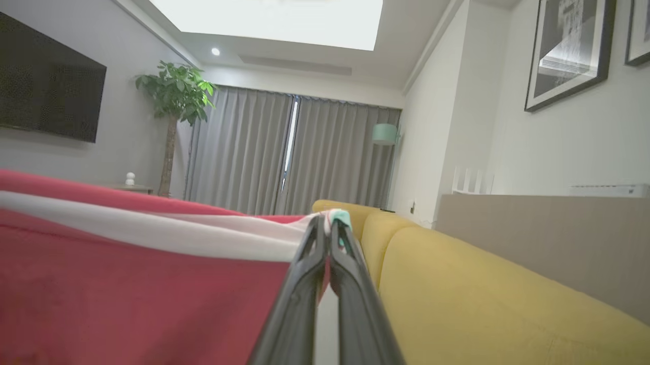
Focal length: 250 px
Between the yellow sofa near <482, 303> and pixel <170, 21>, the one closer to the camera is the yellow sofa near <482, 303>.
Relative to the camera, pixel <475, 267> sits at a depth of 0.63 m.
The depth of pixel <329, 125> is 3.54 m.
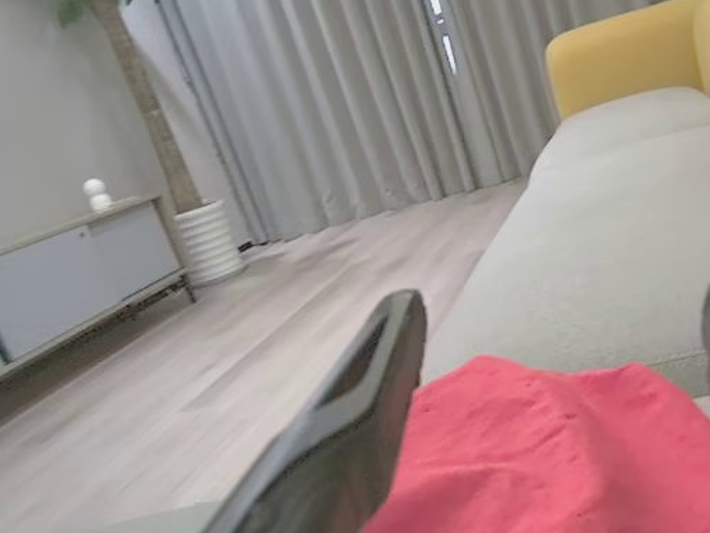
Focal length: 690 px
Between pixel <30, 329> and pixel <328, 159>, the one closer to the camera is pixel <30, 329>.
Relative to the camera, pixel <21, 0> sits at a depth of 3.36 m.
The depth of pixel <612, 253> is 0.75 m.
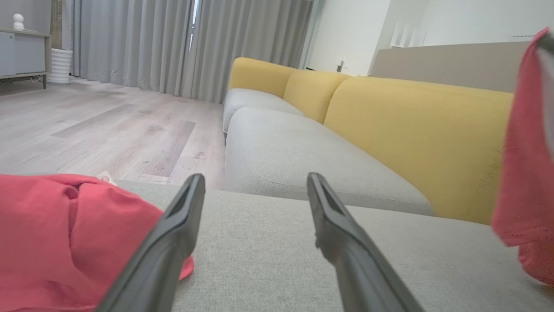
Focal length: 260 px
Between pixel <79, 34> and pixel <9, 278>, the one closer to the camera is pixel <9, 278>.
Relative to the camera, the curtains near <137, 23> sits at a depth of 3.11 m.
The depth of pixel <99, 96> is 2.42 m.
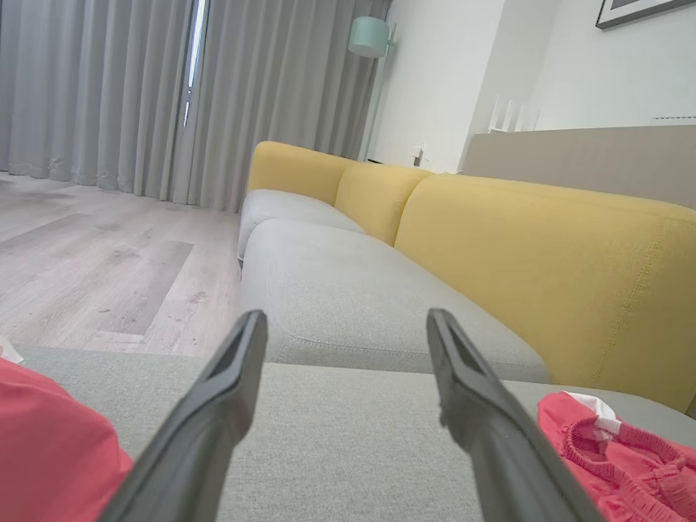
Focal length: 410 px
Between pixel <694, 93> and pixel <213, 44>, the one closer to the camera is pixel <694, 93>.
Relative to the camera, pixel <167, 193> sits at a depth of 3.46 m.
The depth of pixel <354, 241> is 1.40 m.
